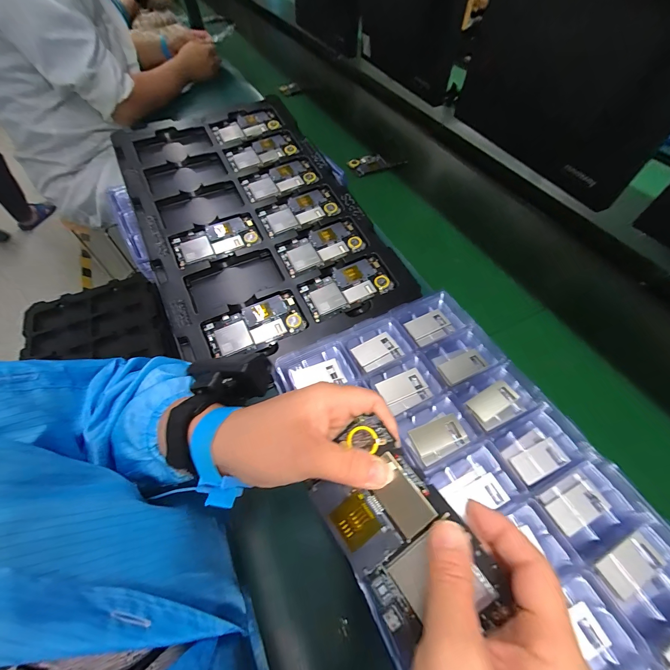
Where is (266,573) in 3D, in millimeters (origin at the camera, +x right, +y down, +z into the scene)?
(-68, 236, 308)

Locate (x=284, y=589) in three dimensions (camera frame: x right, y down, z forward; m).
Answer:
(-0.049, 0.246, 0.302)

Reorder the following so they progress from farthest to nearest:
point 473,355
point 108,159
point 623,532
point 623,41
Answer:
point 108,159 → point 623,41 → point 473,355 → point 623,532

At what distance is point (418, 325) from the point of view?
0.330 m

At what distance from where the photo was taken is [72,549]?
174mm

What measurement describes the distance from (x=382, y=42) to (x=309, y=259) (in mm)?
738

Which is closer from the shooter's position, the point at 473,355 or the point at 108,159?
the point at 473,355

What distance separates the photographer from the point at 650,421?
0.509 m

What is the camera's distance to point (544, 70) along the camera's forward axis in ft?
1.563

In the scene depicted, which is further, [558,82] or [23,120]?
[23,120]

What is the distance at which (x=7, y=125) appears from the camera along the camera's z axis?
745 mm

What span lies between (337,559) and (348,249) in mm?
400

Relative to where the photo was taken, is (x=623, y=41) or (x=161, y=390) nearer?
(x=161, y=390)

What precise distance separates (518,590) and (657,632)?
138 mm

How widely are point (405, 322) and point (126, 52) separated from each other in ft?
3.560

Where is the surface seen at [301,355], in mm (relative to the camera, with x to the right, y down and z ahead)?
(-32, 20, 301)

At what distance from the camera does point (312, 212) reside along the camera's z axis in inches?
20.17

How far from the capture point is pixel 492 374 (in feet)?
0.953

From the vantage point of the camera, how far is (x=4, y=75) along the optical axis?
65.8 centimetres

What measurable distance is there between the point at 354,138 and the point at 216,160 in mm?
441

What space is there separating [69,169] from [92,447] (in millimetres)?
903

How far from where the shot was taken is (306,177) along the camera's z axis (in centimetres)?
54.6

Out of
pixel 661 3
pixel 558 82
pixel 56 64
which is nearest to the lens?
pixel 661 3
